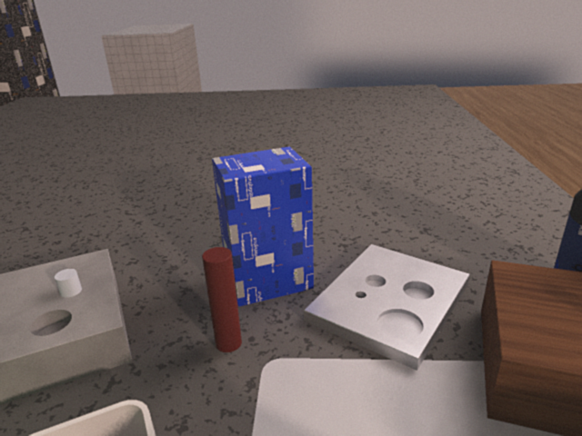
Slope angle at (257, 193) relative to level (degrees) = 90
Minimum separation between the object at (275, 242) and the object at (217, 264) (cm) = 3.3
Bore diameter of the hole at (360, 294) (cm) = 0.9
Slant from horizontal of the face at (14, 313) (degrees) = 0
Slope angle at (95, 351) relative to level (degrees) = 90
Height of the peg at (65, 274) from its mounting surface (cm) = 1.6
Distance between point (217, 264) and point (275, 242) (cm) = 7.7
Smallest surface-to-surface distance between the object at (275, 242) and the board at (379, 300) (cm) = 1.6
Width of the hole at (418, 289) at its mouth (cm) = 2.5
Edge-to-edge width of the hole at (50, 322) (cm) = 2.8
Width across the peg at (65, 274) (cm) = 1.6
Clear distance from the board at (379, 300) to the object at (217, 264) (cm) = 5.2
